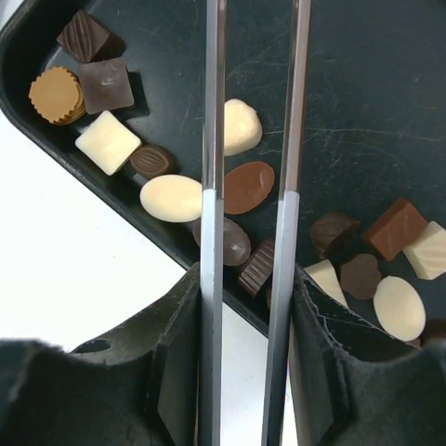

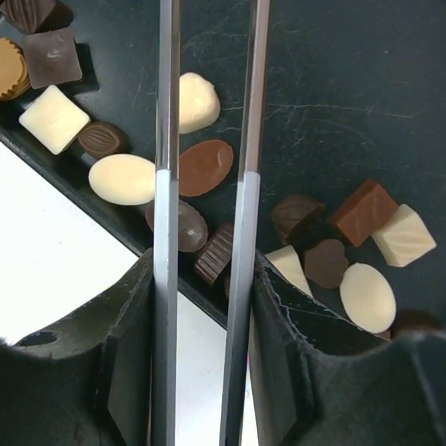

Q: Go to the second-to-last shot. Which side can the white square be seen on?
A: left
